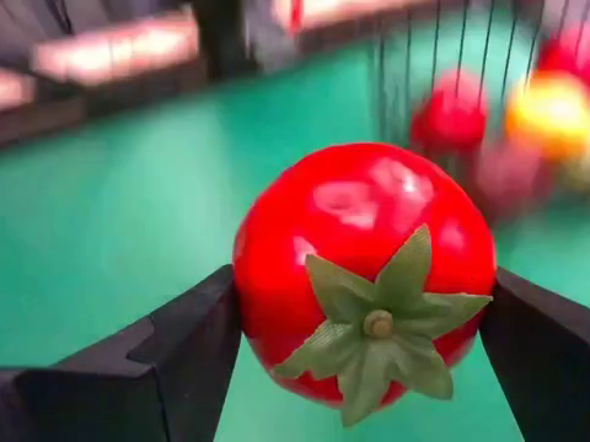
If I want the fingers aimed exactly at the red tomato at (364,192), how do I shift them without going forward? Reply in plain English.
4 millimeters to the left and 31 millimeters up should do it.
